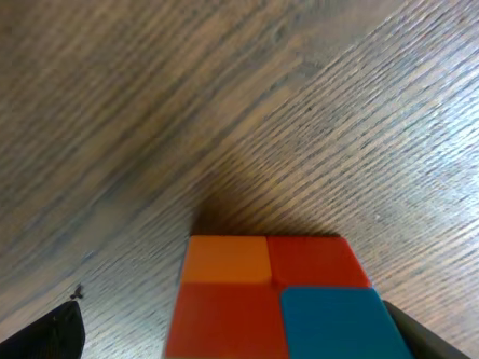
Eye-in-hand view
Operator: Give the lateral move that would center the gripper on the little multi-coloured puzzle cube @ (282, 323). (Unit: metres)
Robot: right: 0.014 meters
